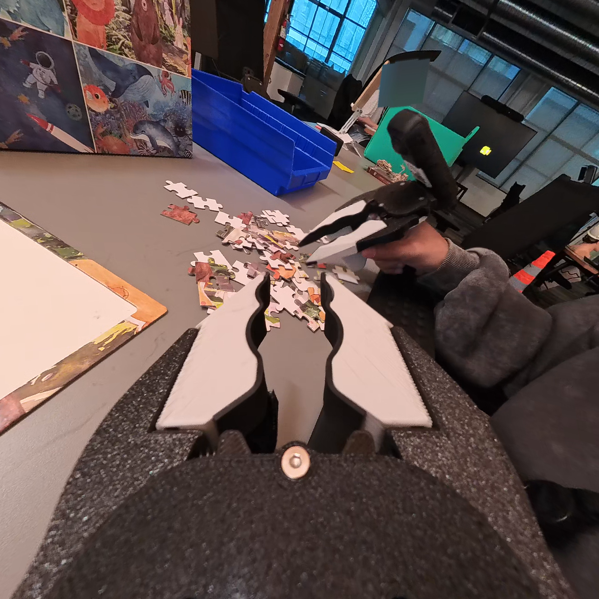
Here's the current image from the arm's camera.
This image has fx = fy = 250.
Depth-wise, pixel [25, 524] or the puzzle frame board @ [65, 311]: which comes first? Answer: Pixel [25, 524].
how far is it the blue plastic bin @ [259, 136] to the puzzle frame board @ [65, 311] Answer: 39.5 centimetres.
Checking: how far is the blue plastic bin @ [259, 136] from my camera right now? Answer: 43.3 centimetres.
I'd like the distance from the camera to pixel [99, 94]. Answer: 31.2 centimetres.
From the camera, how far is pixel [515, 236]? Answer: 95.8 centimetres.
